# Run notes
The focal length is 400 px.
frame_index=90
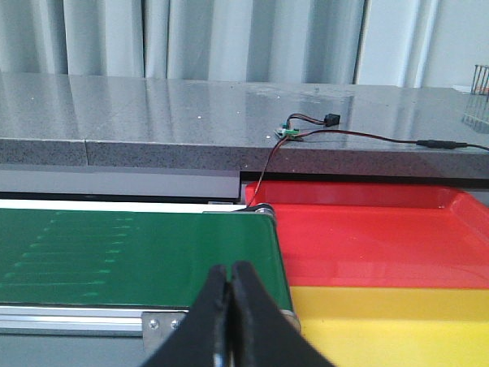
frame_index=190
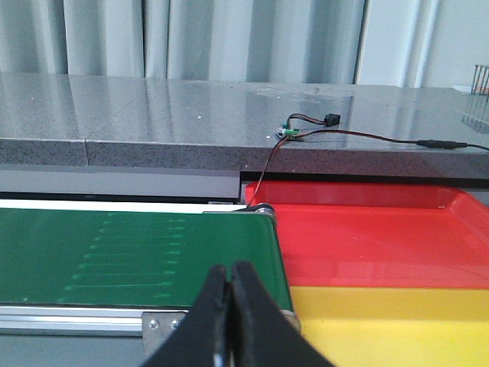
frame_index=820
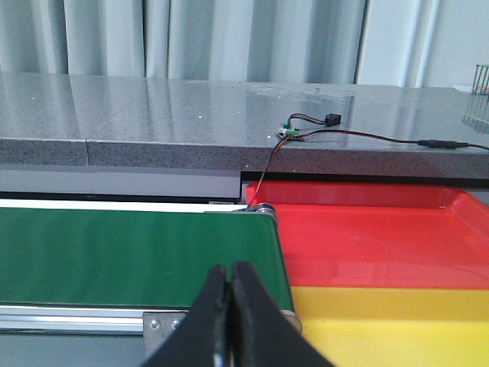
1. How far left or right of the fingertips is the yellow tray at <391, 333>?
Right: 14.3 cm
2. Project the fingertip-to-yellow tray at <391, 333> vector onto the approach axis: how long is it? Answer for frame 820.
19.6 cm
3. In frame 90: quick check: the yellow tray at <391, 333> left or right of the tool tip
Right
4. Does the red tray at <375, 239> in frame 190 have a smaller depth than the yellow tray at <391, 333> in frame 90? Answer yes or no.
No
